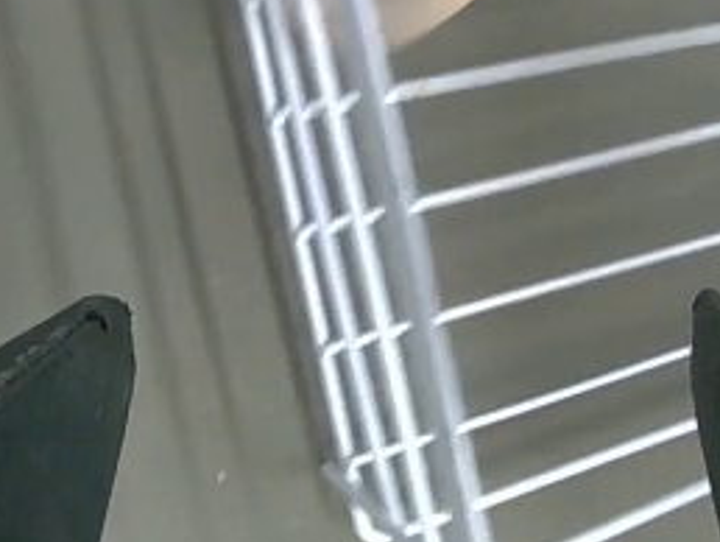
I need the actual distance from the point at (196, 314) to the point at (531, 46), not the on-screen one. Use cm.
12.5

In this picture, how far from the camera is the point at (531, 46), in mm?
315

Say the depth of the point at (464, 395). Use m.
0.306

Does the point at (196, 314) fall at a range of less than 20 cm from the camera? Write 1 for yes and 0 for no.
0

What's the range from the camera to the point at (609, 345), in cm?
32.5

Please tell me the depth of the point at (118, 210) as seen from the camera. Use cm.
27.0

